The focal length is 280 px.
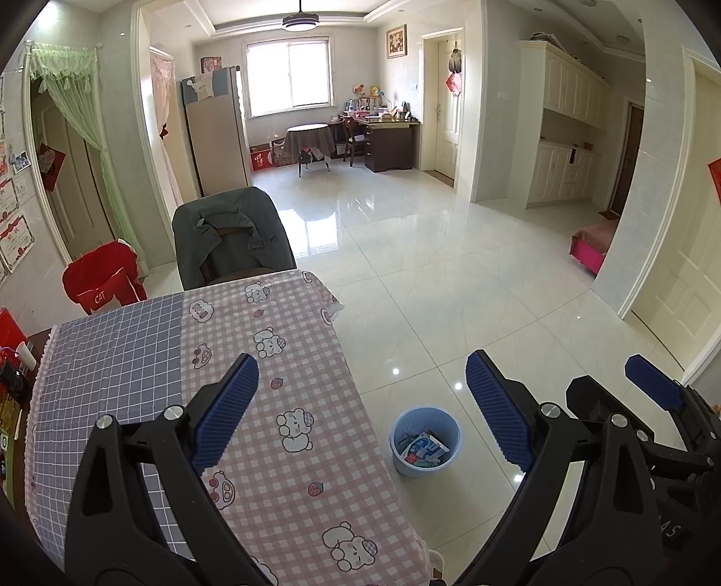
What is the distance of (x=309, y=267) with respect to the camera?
6.703 ft

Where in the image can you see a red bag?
(102, 282)

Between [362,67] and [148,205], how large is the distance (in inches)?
174.28

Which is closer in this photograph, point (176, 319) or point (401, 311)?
point (176, 319)

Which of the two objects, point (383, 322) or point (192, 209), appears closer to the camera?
point (192, 209)

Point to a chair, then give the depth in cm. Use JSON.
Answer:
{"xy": [230, 237], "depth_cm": 121.5}

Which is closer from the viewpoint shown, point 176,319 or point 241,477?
point 241,477

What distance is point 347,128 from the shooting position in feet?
13.147

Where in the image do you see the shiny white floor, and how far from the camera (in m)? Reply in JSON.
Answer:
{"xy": [451, 280], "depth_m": 1.868}

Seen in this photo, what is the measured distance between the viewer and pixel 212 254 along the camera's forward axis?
1.239 m

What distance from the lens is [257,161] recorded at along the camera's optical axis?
416.6 centimetres

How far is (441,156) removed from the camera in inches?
146.62

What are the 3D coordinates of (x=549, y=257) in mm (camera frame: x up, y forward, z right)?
(198, 2080, 1671)

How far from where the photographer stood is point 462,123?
8.846ft

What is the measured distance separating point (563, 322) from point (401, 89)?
13.426ft

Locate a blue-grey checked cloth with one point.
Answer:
[113, 361]

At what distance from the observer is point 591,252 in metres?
1.748

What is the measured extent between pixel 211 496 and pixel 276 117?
5.155 meters

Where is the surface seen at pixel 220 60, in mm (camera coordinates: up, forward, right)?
(3027, 2580, -1956)

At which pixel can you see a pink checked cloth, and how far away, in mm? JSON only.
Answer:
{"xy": [293, 406], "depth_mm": 443}

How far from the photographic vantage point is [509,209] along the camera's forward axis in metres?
2.879

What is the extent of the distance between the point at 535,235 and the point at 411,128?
240.2cm
